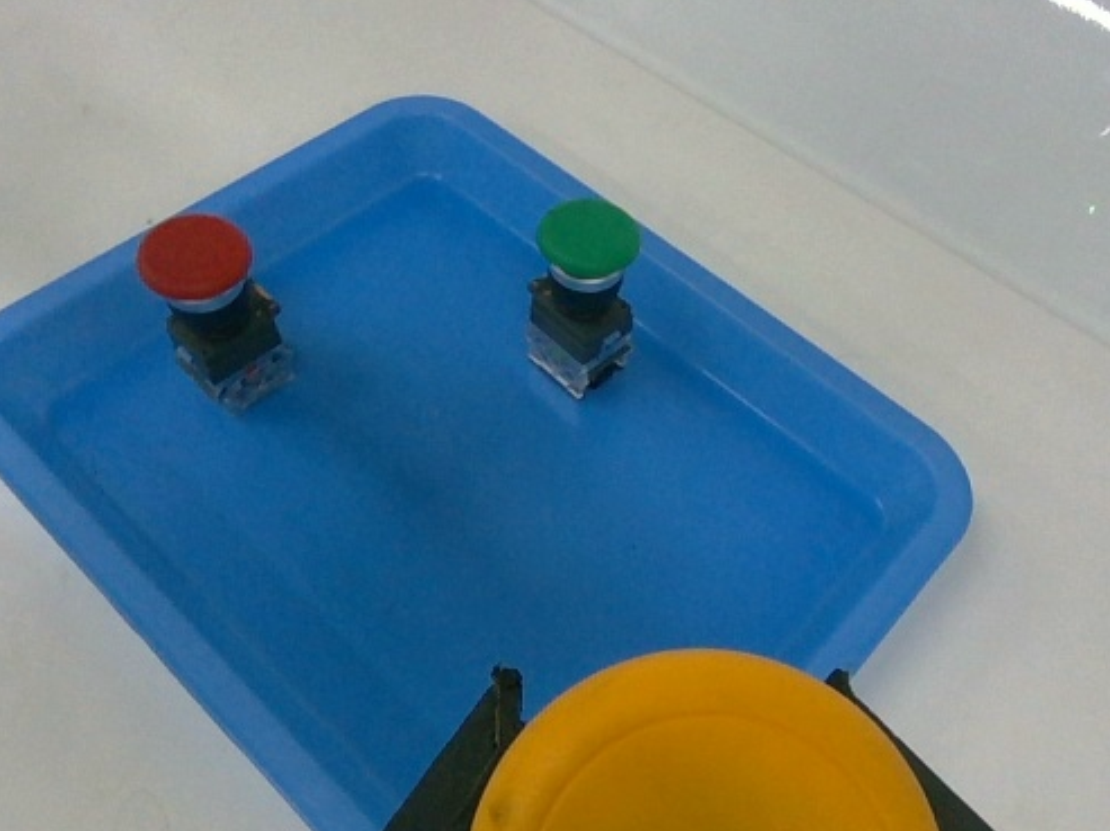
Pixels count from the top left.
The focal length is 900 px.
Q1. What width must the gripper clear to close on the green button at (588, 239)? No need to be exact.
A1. 4cm

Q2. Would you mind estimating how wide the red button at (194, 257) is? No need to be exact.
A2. 4cm

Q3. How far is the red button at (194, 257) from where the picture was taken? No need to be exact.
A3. 31cm

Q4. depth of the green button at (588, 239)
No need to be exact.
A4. 32cm

